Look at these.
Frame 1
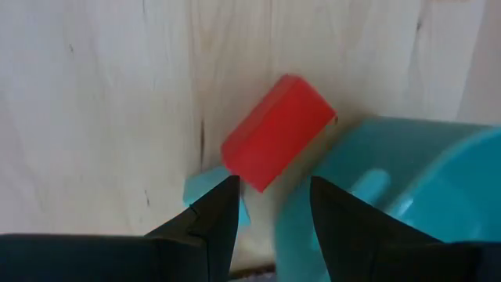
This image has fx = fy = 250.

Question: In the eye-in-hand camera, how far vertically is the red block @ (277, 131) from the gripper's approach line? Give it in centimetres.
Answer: up 1.4 cm

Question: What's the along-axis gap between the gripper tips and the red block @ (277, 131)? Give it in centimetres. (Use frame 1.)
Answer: 3.7 cm

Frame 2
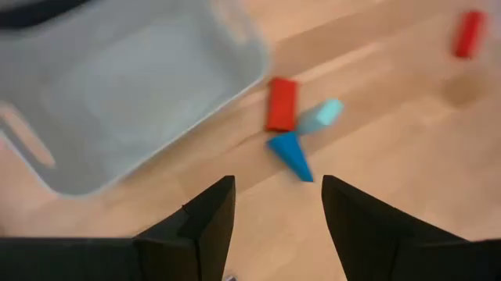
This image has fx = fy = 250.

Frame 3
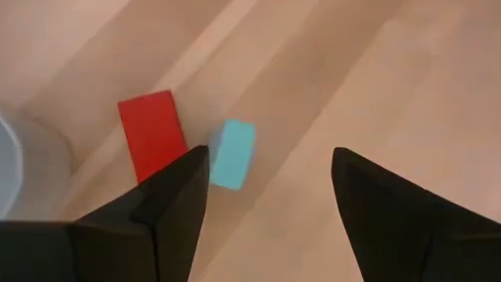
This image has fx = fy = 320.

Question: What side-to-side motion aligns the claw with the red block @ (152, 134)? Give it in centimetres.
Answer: left 6.2 cm

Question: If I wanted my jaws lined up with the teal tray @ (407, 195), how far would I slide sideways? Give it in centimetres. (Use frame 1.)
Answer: right 5.4 cm

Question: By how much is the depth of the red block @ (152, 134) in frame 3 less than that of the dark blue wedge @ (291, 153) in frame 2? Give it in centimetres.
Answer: 9.6 cm

